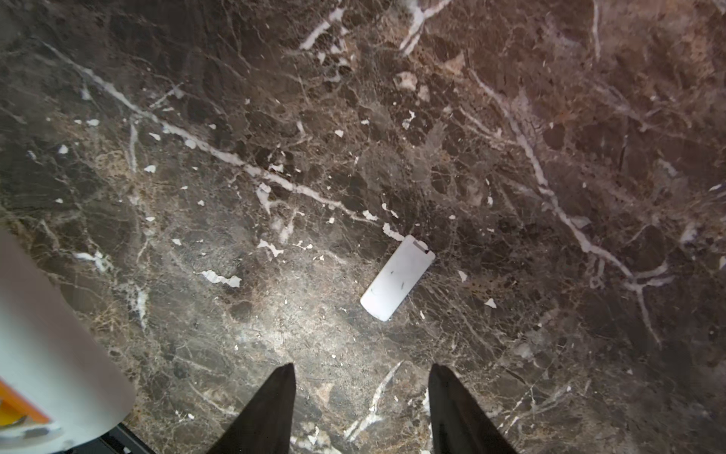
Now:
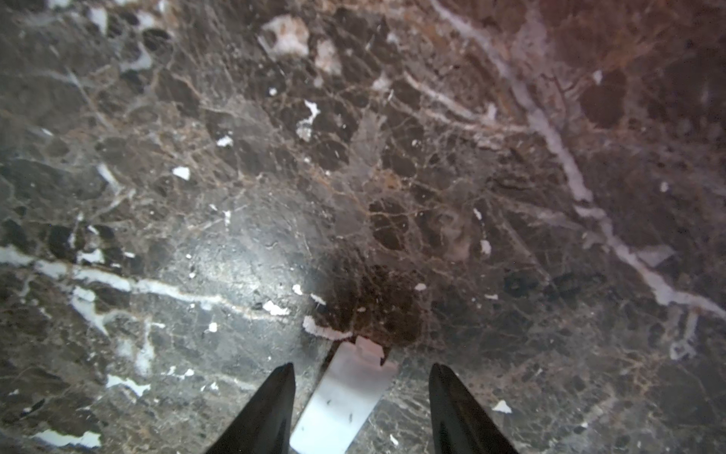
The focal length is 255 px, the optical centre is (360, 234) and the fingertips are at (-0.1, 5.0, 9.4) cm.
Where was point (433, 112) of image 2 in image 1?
[471, 127]
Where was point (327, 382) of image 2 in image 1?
[394, 257]
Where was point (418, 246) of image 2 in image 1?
[454, 193]
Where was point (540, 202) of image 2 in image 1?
[520, 181]
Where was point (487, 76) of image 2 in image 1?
[498, 115]
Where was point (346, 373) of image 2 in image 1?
[405, 254]
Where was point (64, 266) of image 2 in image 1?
[260, 170]
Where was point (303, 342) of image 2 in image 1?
[380, 239]
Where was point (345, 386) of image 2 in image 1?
[403, 262]
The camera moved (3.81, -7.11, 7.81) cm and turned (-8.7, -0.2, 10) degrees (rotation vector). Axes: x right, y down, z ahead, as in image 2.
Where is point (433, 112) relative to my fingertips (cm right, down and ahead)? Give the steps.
Match in image 1: (471, 127)
Lens distortion: small, but non-square pixels can throw off triangulation
Depth by eye ≈ 9.0 cm
Right of the camera ≈ 2.6 cm
Down from the camera ≈ -4.1 cm
From the fingertips = (right, down, depth) - fingertips = (2.6, -4.1, 9.0) - (-0.1, 5.0, 9.4) = (2.7, -9.1, -0.4) cm
If I closed now, would that point be between the fingertips? no
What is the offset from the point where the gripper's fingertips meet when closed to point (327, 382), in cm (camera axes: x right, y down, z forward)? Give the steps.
Match in image 1: (394, 257)
Lens distortion: small
Corrected for the turn = (394, 257) rotated by (8.7, 0.2, -10) degrees = (395, 212)
Parallax in y = 212 - 382 = -170 px
Pixels from centre = 212 - 234 = -22 px
Depth = (focal length · move down - pixels from centre · move ahead) / parallax = (255 · (-7.11) - (-22) · 7.81) / (-170) = (-1813.05 - (-171.82)) / (-170) = -1641.23 / (-170) = 9.7 cm
Right of the camera ≈ -1.2 cm
Down from the camera ≈ 5.2 cm
From the fingertips = (right, down, depth) - fingertips = (-1.2, 5.2, 9.7) - (-0.1, 5.0, 9.4) = (-1.1, 0.2, 0.3) cm
If I closed now, would that point be between the fingertips? yes
